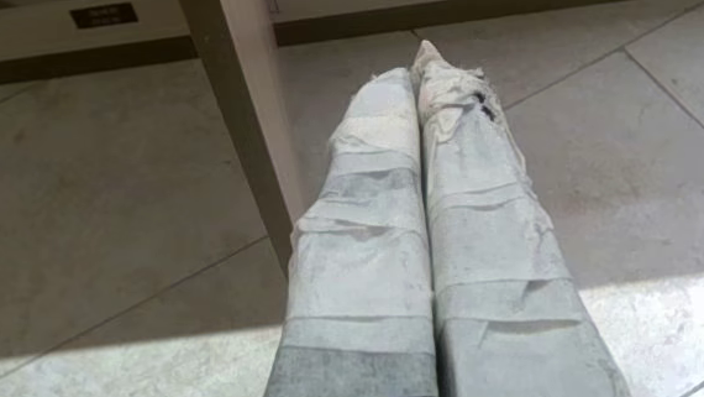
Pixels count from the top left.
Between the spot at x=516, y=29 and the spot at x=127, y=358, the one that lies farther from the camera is the spot at x=516, y=29.
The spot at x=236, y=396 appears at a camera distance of 29.9 in.
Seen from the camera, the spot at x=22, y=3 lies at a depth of 35.7 in.
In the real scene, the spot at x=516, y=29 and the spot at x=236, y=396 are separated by 21.1 in, point to point.
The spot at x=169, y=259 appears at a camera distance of 33.0 in.
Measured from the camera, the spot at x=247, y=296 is 31.8 in away.
